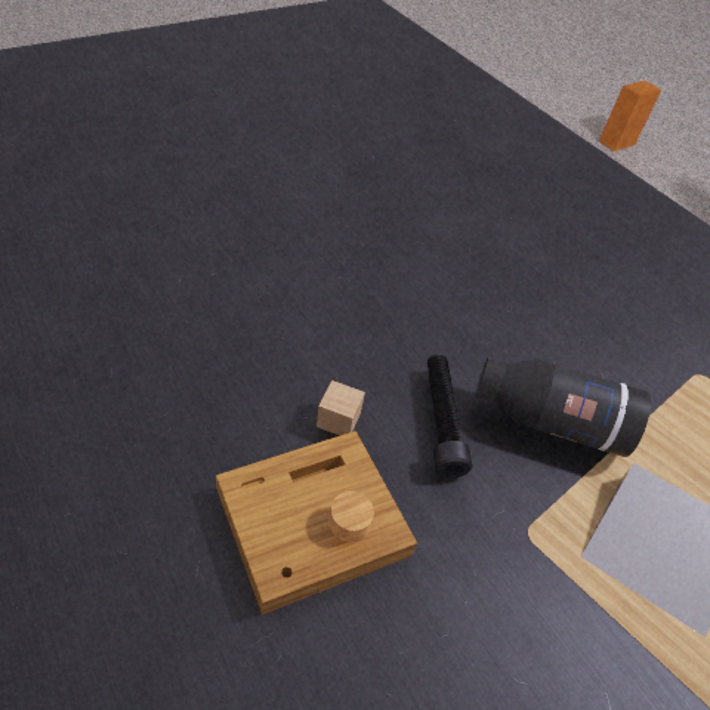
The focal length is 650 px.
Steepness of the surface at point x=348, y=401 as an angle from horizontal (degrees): 1
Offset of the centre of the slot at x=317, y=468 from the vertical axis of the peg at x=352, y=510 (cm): 4
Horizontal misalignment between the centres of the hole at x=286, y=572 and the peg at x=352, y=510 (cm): 5
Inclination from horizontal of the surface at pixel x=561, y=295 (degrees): 0
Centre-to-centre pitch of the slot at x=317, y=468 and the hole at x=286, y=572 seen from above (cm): 7
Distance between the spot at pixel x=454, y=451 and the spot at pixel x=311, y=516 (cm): 11
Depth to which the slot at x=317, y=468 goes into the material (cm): 1
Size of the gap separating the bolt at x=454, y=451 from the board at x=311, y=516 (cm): 4
